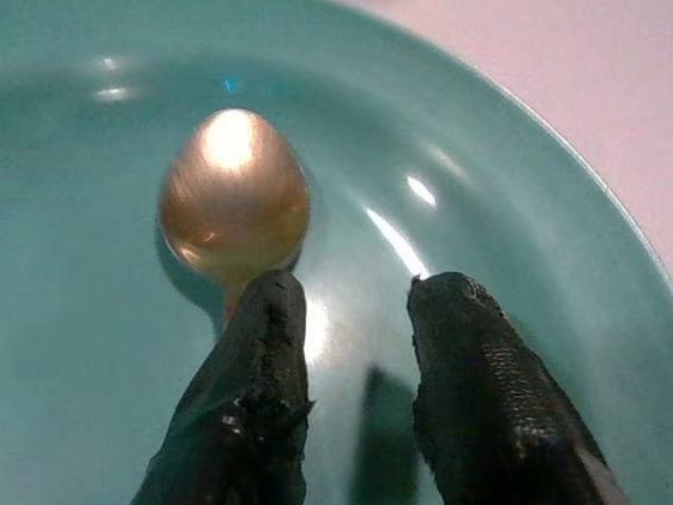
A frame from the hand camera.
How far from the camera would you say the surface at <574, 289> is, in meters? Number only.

0.116

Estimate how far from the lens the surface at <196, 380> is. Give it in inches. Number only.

2.8

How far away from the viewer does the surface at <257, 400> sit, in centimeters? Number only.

6.3

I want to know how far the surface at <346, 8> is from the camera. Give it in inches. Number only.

5.7

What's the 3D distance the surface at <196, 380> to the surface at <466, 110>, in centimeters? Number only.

10.4

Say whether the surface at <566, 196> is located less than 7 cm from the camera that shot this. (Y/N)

N

